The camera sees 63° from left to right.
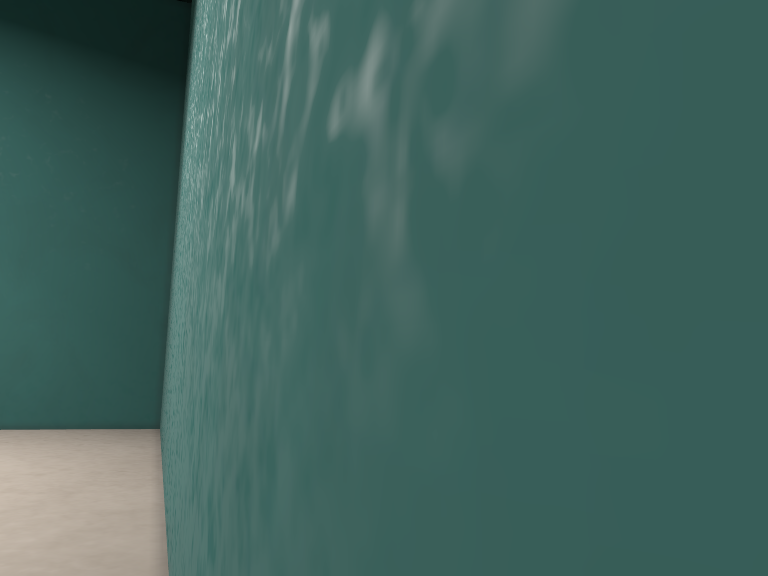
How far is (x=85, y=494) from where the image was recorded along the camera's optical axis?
6.476 ft

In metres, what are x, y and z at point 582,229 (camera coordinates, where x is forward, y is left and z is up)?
(0.099, -0.032, 0.009)

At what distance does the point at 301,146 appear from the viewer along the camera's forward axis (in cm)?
31.5

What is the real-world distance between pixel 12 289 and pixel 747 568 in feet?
12.84

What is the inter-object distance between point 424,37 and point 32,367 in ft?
12.43

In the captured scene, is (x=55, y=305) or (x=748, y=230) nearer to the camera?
(x=748, y=230)

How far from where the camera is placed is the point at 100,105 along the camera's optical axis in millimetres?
3625

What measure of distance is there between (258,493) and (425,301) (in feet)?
0.82

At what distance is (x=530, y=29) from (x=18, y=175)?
3.96 metres

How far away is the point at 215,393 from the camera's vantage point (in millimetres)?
643

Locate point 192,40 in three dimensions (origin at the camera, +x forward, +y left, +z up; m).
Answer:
(2.892, 0.892, 1.153)

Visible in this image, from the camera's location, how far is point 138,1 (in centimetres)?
375.0

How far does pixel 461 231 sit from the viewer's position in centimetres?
13.9

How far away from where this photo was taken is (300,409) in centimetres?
27.5

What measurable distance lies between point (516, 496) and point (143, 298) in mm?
3783

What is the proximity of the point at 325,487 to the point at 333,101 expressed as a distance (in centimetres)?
15.4

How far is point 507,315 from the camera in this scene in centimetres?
11.8

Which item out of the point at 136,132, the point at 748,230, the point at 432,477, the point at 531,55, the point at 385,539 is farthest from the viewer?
the point at 136,132

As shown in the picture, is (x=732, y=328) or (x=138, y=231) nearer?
(x=732, y=328)

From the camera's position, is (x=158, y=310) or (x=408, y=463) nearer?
(x=408, y=463)

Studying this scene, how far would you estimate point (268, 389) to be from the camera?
354 mm

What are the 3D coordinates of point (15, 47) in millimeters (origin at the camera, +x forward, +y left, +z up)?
(3496, 2076, 1355)

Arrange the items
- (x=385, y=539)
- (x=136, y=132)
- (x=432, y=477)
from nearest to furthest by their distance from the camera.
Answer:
(x=432, y=477) → (x=385, y=539) → (x=136, y=132)
